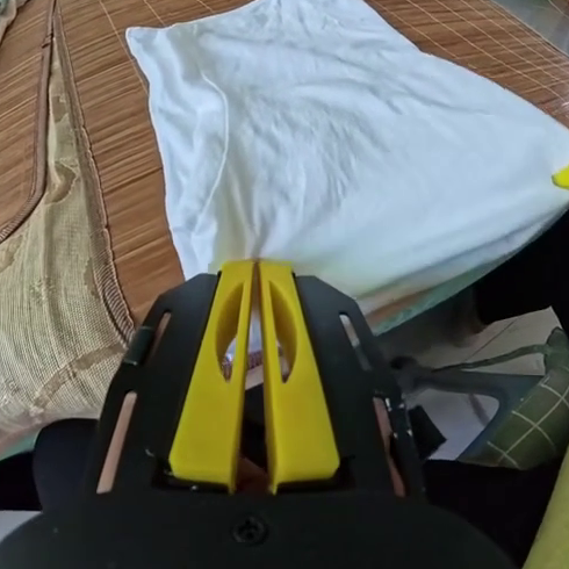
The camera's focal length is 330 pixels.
How far into the scene is the spot at (x=304, y=24), counting from the camera? Round it. About 0.36 m from the camera.
Please determine whether the spot at (x=499, y=437) is closer to the camera than the spot at (x=69, y=260). No.
Which one's nearer, the spot at (x=490, y=22) or the spot at (x=292, y=515)? Closer: the spot at (x=292, y=515)
Tell which is farther away: the spot at (x=216, y=405) or the spot at (x=259, y=120). The spot at (x=259, y=120) is the farther one.
What is the direct line distance between the spot at (x=499, y=437) and the spot at (x=292, y=515)? Round it. That's roughly 0.36 m.
